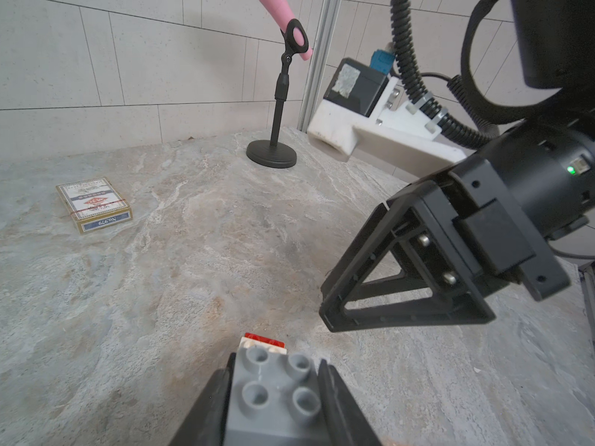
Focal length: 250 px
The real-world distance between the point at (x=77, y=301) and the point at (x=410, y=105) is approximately 29.4 cm.
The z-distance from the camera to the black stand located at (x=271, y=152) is 52.7 cm.
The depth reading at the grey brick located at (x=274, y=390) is 7.6 cm.
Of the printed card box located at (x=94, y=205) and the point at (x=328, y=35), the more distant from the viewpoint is the point at (x=328, y=35).
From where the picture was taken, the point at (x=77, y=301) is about 20.0 cm away.
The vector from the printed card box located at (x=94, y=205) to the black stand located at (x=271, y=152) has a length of 33.3 cm.
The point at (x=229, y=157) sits 49.0 cm from the camera.
